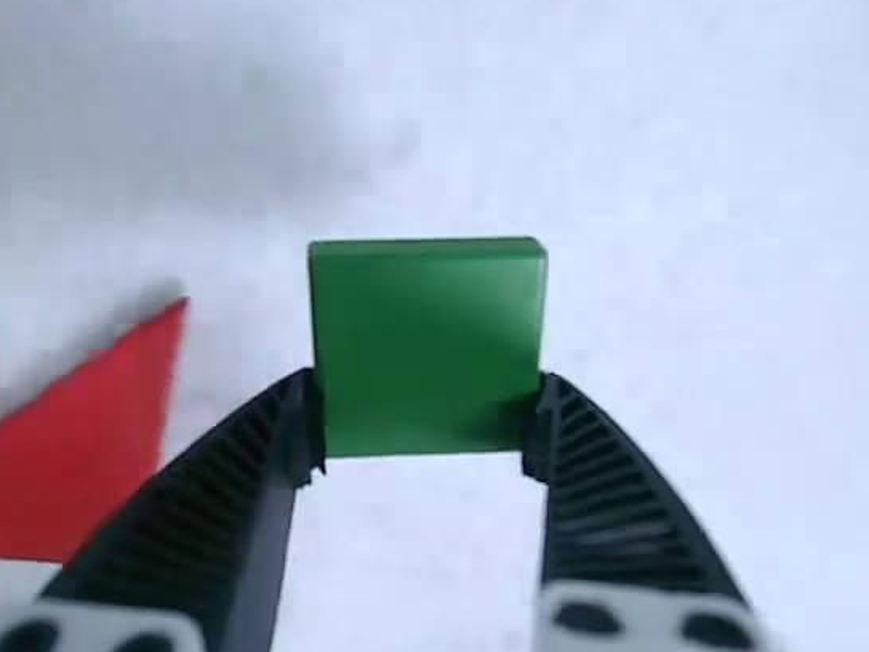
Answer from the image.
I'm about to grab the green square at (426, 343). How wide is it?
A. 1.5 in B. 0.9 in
A. 1.5 in
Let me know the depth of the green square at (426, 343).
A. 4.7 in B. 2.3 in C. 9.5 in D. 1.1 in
A. 4.7 in
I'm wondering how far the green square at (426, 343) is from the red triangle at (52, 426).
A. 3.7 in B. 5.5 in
A. 3.7 in
